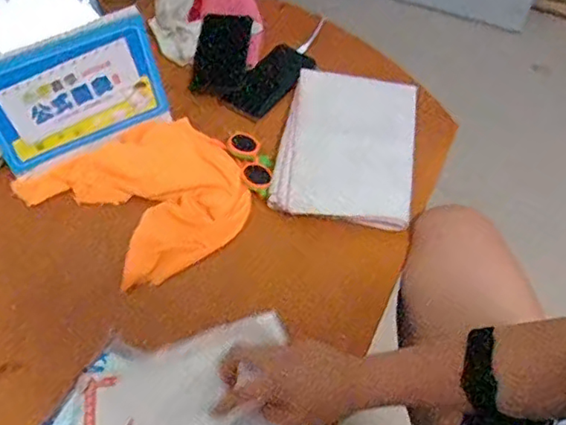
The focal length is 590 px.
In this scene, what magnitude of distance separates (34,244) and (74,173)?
9.8cm

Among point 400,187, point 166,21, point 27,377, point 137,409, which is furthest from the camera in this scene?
point 166,21

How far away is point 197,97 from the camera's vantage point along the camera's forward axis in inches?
33.34

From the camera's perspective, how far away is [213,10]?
902 millimetres

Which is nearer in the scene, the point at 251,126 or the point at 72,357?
the point at 72,357

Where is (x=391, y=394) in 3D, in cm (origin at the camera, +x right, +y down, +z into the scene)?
(9.8, 16.4, 52.2)

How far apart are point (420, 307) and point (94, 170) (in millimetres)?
438

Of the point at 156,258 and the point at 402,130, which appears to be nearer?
the point at 156,258

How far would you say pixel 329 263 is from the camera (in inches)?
28.16

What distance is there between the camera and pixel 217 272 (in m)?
0.715

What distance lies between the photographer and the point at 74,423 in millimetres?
573

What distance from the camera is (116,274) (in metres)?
0.711

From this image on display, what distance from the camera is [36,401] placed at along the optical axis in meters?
0.641

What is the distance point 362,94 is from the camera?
0.815 meters

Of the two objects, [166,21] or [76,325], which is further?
[166,21]

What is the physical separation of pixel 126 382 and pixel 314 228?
27.6 centimetres

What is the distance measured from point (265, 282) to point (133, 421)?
22.2cm

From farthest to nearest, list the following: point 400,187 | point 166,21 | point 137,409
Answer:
point 166,21
point 400,187
point 137,409

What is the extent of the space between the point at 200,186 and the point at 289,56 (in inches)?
10.32

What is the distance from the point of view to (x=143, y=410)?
57.5cm

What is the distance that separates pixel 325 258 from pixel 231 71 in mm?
322

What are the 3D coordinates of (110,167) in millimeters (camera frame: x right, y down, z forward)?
(-216, -57, 754)

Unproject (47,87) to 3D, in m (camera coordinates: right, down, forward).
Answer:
(-0.271, -0.144, 0.695)
